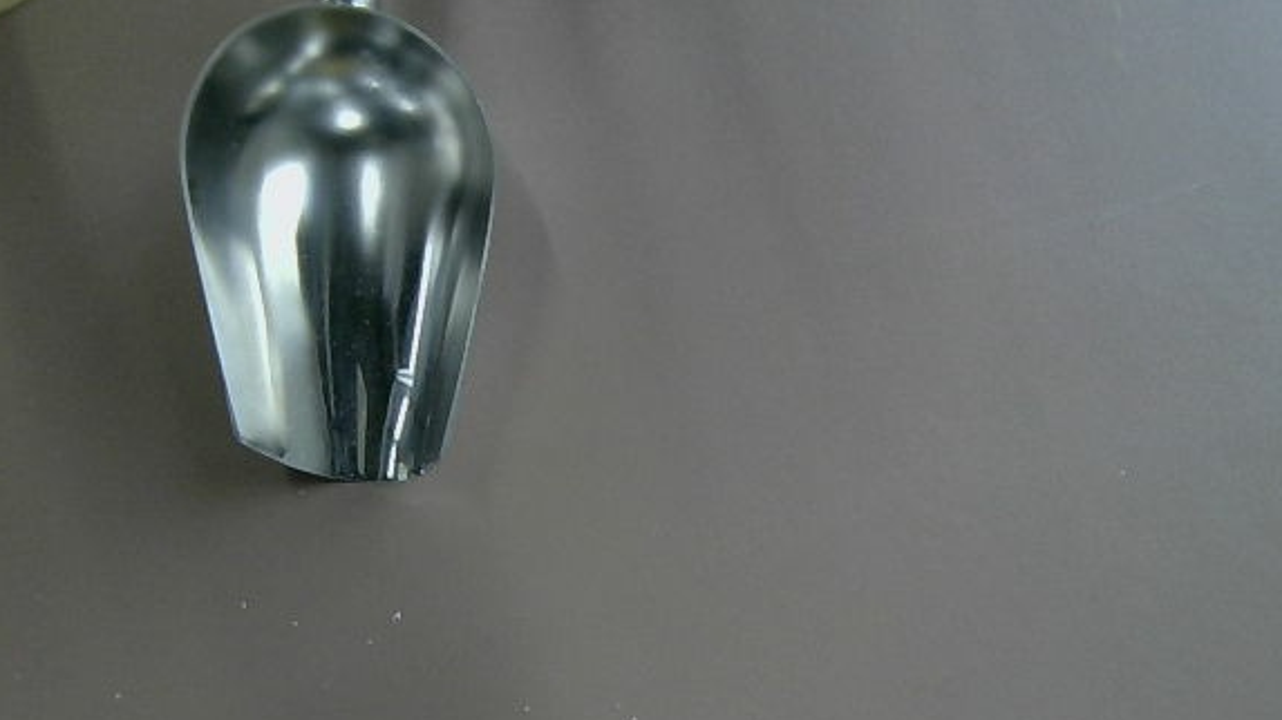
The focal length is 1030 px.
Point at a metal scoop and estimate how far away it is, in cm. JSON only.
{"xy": [336, 133], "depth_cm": 31.8}
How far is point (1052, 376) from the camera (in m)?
0.346
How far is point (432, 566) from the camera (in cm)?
35.3
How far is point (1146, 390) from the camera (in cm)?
34.5
